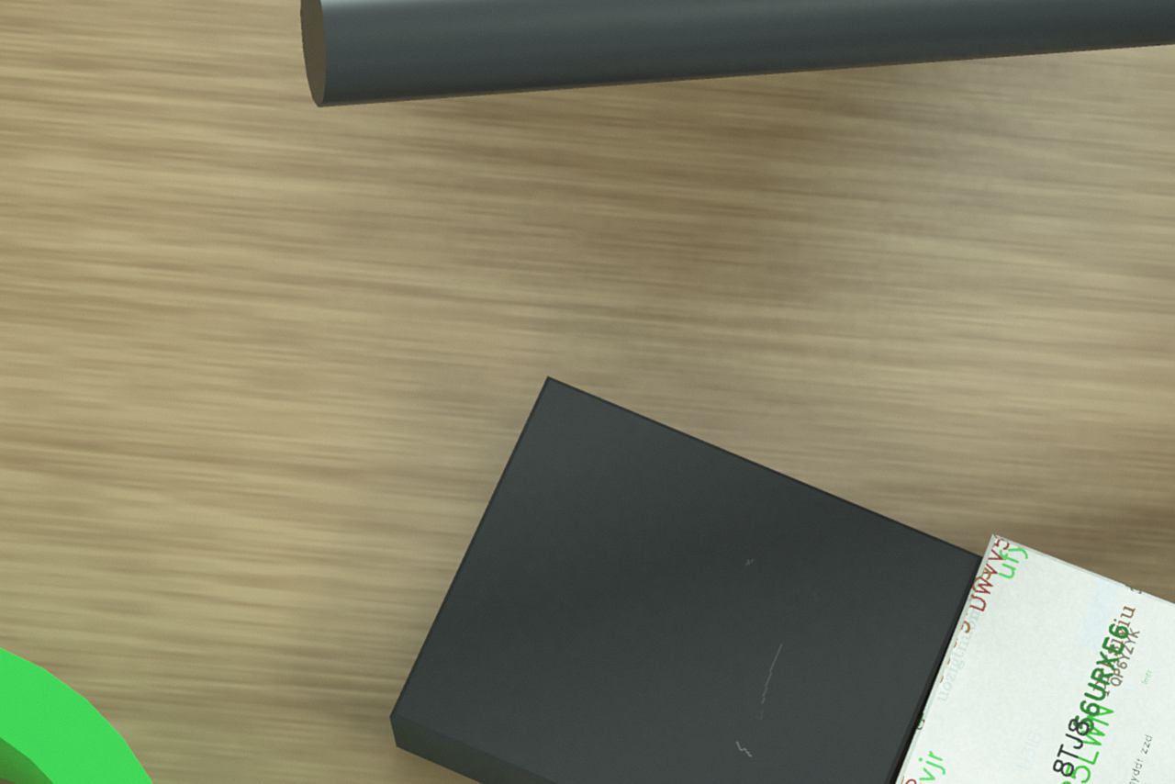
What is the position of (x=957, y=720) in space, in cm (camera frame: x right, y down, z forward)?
(6.3, 5.6, 61.8)

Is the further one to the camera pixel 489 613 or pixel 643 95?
pixel 643 95

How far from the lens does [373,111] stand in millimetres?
683

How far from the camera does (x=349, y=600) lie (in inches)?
25.72

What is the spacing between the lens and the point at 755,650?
62.4 centimetres

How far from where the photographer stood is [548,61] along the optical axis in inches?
21.29

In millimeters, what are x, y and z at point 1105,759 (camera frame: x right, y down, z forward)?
(88, 62, 616)

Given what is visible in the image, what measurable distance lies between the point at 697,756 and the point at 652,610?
0.03 metres

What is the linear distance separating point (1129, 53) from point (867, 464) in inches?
3.78

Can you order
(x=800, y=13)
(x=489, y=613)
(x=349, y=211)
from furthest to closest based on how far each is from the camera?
(x=349, y=211)
(x=489, y=613)
(x=800, y=13)

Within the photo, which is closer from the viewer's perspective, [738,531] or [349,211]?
[738,531]

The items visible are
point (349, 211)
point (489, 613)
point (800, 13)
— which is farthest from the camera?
point (349, 211)

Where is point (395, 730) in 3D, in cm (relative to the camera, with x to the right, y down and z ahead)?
(-3.3, 5.9, 63.1)

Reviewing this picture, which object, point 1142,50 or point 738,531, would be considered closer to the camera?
point 738,531

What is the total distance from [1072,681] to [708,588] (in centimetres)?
6.4

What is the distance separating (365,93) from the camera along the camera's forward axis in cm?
53.8

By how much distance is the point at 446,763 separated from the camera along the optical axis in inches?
25.14

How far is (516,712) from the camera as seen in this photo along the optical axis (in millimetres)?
621

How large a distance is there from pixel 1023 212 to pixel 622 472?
0.322ft

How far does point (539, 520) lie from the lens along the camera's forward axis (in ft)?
2.07

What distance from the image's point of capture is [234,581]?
0.65 meters

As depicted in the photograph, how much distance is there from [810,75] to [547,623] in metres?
0.13

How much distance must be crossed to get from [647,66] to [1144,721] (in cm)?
15.4
